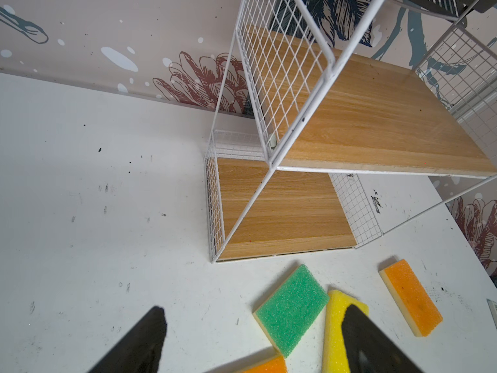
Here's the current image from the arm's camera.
[request] Taking rightward in the camera view as positive, is the sideways position of the yellow foam sponge near 335,367 minus that of the gripper negative or positive?
[reply] Positive.
[request] Turning the photo 90 degrees so its left edge becomes the bottom, would the light green foam sponge near 285,315 be below or above the gripper?
[reply] Above.
[request] Suppose a robot drags the yellow foam sponge near 335,367 a little to the left. Relative to the image, is that away from the centre or toward the centre?
[reply] Toward the centre.
